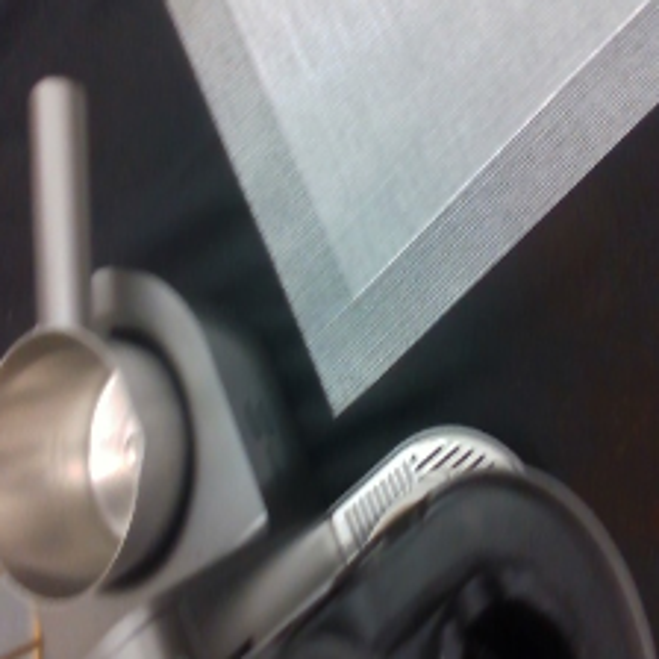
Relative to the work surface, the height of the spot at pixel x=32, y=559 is 16.6 centimetres.
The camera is 50.5 centimetres above the work surface.
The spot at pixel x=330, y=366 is 0.0 centimetres above the work surface.
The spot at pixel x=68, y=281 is 17.4 centimetres above the work surface.
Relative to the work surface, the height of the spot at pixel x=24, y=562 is 17.2 centimetres.
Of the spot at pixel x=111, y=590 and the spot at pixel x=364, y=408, the spot at pixel x=111, y=590 is higher.
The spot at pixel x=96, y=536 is 10.3 centimetres above the work surface.
